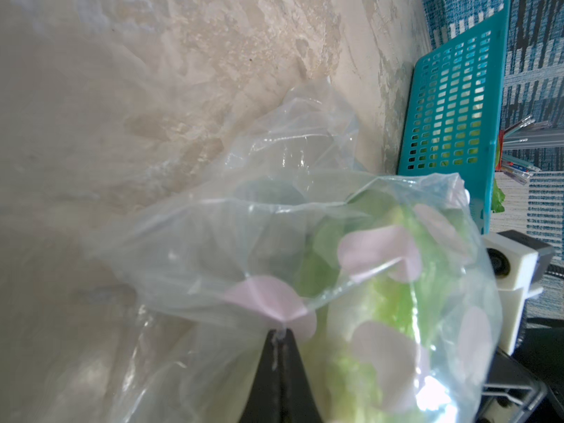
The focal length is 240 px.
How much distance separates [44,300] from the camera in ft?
0.26

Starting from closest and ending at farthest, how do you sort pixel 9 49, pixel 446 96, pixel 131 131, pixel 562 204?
pixel 9 49 < pixel 131 131 < pixel 446 96 < pixel 562 204

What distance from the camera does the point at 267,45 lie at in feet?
0.46

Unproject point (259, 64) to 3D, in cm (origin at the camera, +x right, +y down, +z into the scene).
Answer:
(-1.3, -8.1, 13.7)

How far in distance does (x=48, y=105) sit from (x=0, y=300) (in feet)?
0.19

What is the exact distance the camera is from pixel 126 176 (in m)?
0.09

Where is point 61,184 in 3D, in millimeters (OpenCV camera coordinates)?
(-74, -9, 79)

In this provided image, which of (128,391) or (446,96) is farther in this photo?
(446,96)

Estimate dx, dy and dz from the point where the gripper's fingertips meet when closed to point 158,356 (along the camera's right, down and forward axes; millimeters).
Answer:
(-53, 10, 6)

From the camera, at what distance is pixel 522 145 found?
2.138ft

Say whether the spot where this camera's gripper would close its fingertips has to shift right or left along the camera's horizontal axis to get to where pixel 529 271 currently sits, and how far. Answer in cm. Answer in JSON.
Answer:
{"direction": "right", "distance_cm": 17.3}

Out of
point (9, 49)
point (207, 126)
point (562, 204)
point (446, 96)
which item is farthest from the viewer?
point (562, 204)

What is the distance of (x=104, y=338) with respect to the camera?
3.63 inches

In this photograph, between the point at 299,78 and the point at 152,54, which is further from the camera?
the point at 299,78

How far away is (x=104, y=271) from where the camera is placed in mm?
90

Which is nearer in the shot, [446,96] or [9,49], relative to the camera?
[9,49]

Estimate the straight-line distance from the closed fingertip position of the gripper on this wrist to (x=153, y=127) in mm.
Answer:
97

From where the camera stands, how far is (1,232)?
0.230ft

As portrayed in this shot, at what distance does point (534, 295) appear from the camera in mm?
172

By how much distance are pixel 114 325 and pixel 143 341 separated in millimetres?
13

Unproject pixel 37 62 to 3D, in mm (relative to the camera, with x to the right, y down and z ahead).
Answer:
(-76, -43, 72)

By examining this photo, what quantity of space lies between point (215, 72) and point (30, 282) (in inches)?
4.19

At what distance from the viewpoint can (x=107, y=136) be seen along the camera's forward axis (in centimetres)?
8.7

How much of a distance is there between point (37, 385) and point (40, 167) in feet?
0.22

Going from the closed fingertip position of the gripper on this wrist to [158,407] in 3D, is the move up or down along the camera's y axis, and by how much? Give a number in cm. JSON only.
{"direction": "down", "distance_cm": 3.0}

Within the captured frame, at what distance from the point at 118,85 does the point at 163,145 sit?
25 millimetres

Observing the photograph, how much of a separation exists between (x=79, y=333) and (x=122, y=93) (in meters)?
0.09
